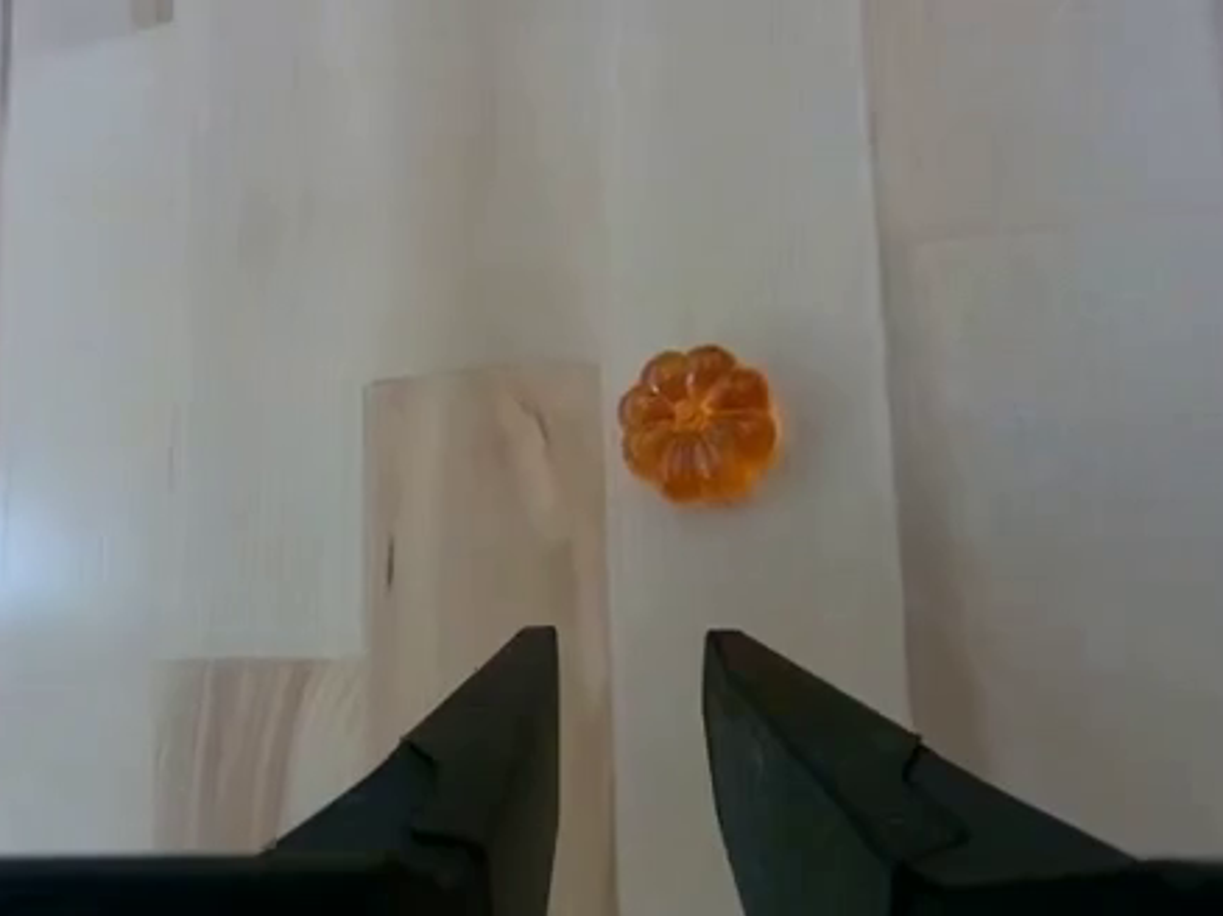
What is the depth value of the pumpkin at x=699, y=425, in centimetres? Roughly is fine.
~13 centimetres.
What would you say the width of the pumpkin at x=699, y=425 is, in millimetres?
~23 millimetres.
